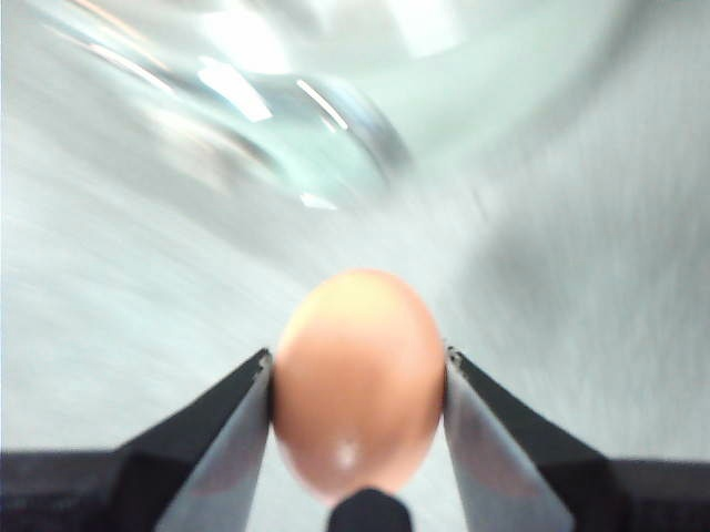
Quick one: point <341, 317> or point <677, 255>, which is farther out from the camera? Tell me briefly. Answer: Of point <677, 255> and point <341, 317>, the more distant from the viewpoint is point <677, 255>.
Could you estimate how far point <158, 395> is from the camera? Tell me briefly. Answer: In this image, the depth of point <158, 395> is roughly 26 centimeters.
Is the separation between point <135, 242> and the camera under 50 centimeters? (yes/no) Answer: yes
